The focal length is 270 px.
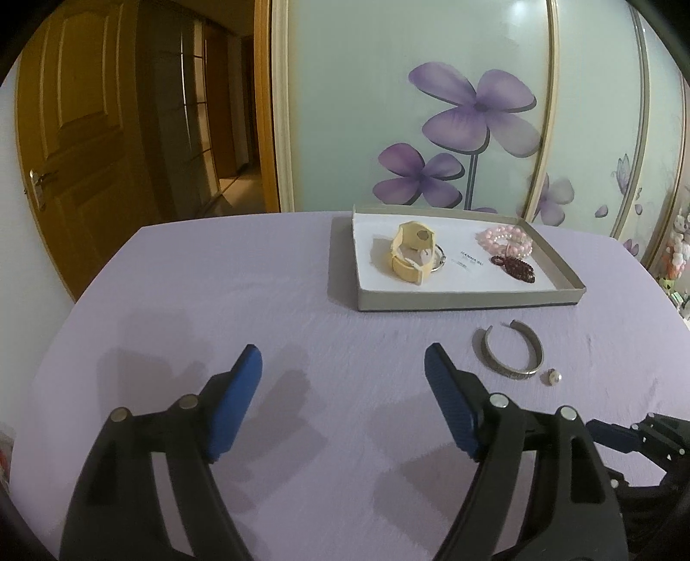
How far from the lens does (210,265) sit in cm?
30.1

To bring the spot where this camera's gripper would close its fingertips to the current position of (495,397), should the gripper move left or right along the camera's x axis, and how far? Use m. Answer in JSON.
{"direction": "right", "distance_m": 0.051}

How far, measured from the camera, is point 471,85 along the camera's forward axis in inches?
20.05

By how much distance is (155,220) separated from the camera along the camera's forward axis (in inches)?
51.92

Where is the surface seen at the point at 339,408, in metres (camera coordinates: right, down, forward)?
(-0.003, 0.088, 0.171)

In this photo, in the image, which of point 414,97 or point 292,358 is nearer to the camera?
point 292,358

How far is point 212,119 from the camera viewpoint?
7.265 ft

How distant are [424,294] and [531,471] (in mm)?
179

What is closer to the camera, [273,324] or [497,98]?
[273,324]

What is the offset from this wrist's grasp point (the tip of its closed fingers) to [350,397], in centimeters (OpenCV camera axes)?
(0.5, 4.8, 4.7)

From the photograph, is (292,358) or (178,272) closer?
(292,358)

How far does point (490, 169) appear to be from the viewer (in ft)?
2.20

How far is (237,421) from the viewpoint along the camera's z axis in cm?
7.9

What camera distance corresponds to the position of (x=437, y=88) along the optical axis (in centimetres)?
52.5

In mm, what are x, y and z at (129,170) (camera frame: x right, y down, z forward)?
(-1150, -597, 971)

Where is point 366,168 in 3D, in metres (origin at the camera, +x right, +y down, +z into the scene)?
(0.061, -0.312, 0.679)

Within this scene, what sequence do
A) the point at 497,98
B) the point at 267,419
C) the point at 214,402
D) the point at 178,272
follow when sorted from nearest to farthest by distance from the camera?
1. the point at 214,402
2. the point at 267,419
3. the point at 178,272
4. the point at 497,98

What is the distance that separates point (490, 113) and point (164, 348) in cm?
87.3

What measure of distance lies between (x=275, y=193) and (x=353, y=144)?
0.819 feet

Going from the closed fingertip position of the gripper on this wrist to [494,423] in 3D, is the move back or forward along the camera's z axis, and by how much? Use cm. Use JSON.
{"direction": "back", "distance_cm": 6.7}

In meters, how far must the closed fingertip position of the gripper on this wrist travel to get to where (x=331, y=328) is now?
0.10

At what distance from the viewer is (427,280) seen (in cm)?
28.0

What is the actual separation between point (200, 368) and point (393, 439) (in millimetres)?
160

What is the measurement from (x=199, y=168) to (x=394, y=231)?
7.607 feet

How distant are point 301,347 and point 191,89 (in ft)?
8.34

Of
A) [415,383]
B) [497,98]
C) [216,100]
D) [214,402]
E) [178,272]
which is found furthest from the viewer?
[216,100]

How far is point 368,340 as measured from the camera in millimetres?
219
